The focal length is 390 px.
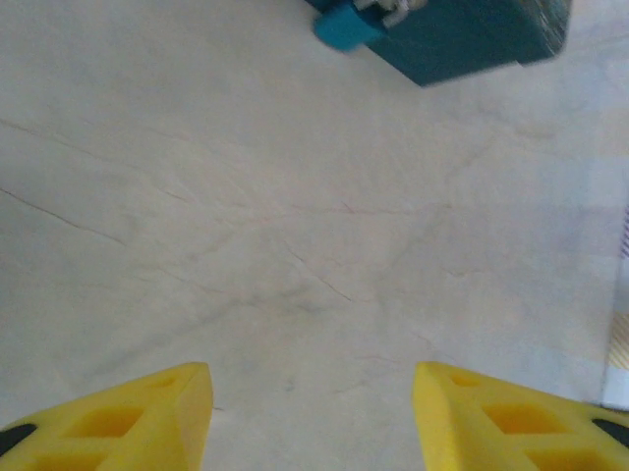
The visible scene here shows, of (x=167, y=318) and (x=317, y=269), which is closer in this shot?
(x=167, y=318)

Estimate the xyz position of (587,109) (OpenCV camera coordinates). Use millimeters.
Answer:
(315, -145, 432)

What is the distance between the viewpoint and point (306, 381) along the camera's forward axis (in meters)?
0.196

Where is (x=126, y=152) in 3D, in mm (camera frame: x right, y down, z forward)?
(-64, -30, 135)

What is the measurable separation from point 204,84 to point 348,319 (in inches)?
5.39

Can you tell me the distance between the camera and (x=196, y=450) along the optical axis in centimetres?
8.3

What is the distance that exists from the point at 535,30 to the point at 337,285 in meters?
0.148

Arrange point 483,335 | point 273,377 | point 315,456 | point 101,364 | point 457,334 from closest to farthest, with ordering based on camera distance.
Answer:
point 101,364 → point 273,377 → point 315,456 → point 457,334 → point 483,335

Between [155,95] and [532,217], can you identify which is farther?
[532,217]

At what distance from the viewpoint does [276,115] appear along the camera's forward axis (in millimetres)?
173

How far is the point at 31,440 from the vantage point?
0.060 meters

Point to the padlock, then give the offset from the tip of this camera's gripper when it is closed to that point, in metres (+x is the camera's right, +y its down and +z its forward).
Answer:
(346, 26), offset (0.016, -0.131, 0.080)

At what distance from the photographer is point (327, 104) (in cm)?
19.2

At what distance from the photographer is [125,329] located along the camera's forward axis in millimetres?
139

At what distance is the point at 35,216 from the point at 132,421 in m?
0.082

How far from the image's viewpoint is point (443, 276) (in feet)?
0.882

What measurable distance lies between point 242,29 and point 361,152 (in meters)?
0.085

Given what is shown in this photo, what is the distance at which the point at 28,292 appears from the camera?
120mm
